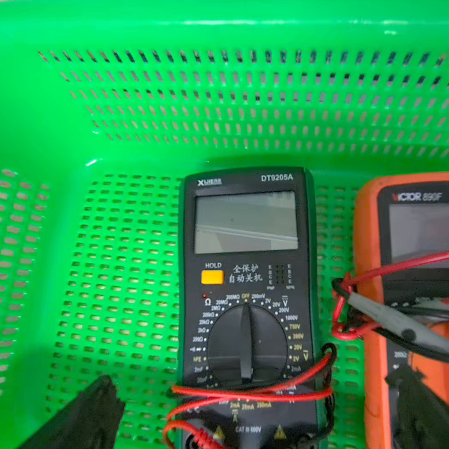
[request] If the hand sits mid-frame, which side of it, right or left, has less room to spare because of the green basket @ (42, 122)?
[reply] Left
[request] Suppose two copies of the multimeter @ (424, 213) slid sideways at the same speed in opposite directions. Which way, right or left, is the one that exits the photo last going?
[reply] Left
